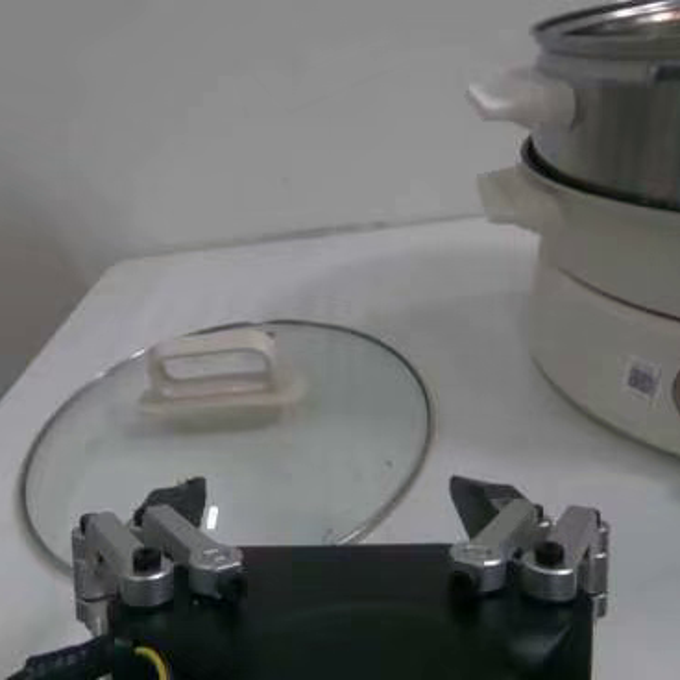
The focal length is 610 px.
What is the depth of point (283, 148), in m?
0.689
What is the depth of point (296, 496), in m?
0.365
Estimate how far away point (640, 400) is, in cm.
33.1
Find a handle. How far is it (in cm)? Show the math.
Pixel: (523, 98)
Endpoints: (468, 98), (575, 98)
Size in the image = 575 - 468 = 107 px
Physical size ≈ 5.8 cm
Depth = focal length × physical size / size in the image = 610 × 5.8 / 107 = 33.1 cm
